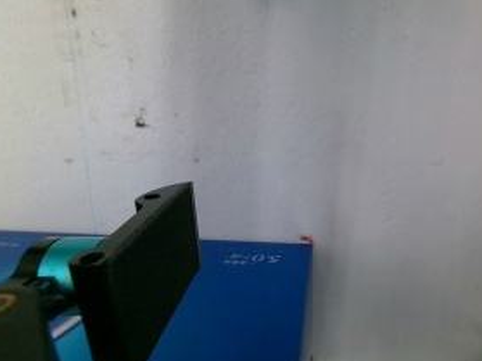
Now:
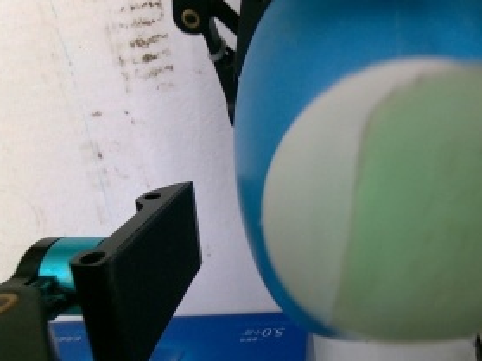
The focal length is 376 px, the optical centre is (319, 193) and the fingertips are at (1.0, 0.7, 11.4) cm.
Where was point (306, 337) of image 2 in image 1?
[308, 265]
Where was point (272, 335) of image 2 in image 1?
[264, 261]
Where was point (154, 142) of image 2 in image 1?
[145, 3]
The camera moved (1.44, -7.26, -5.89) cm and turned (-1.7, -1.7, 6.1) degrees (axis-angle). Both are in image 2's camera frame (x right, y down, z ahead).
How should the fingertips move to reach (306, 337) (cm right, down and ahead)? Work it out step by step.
In image 1: (308, 265)
Lens distortion: small
Without the rotation = (308, 265) rotated by (1.7, 1.7, -6.1) degrees = (326, 254)
Disparity in y = 254 − 337 = -83 px
Pixels from centre = 254 − 193 = 61 px
Depth = (focal length × move down − pixels from centre × move ahead) / disparity = (376 × (-7.26) − 61 × (-5.89)) / (-83) = (-2729.76 − (-359.29)) / (-83) = -2370.47 / (-83) = 28.6 cm
Right of the camera = (x − centre x) × depth / focal length = (306 − 319) × 28.6 / 376 = -1.0 cm
Down from the camera = (y − centre y) × depth / focal length = (337 − 193) × 28.6 / 376 = 11.0 cm
From the fingertips = (right, down, depth) − fingertips = (-1.0, 11.0, 28.6) − (1.0, 0.7, 11.4) = (-2.0, 10.3, 17.2) cm
Between the fingers? no
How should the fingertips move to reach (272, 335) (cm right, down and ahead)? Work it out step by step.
In image 1: (264, 261)
Lens distortion: small
Without the rotation = (264, 261) rotated by (1.7, 1.7, -6.1) degrees = (282, 254)
Disparity in y = 254 − 335 = -81 px
Pixels from centre = 254 − 193 = 61 px
Depth = (focal length × move down − pixels from centre × move ahead) / disparity = (376 × (-7.26) − 61 × (-5.89)) / (-81) = (-2729.76 − (-359.29)) / (-81) = -2370.47 / (-81) = 29.3 cm
Right of the camera = (x − centre x) × depth / focal length = (272 − 319) × 29.3 / 376 = -3.7 cm
Down from the camera = (y − centre y) × depth / focal length = (335 − 193) × 29.3 / 376 = 11.1 cm
From the fingertips = (right, down, depth) − fingertips = (-3.7, 11.1, 29.3) − (1.0, 0.7, 11.4) = (-4.7, 10.4, 17.9) cm
Between the fingers? no
